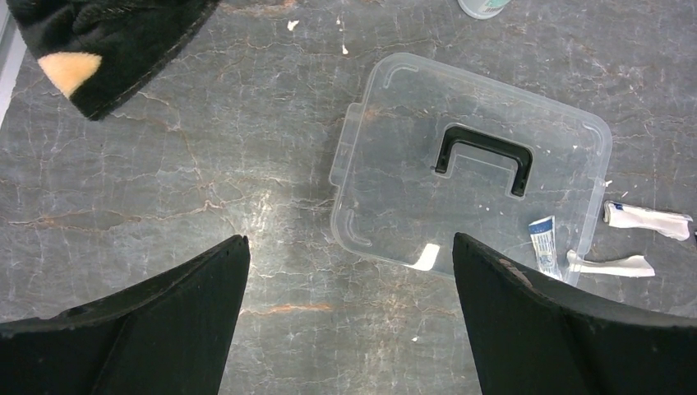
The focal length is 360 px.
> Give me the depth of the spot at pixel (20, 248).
The spot at pixel (20, 248) sits about 0.277m away.
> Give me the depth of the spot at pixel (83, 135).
The spot at pixel (83, 135) sits about 0.278m away.
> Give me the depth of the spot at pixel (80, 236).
The spot at pixel (80, 236) sits about 0.282m away.
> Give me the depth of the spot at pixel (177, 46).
The spot at pixel (177, 46) sits about 0.280m away.
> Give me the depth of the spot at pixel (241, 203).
The spot at pixel (241, 203) sits about 0.294m away.
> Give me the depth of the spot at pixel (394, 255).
The spot at pixel (394, 255) sits about 0.309m away.
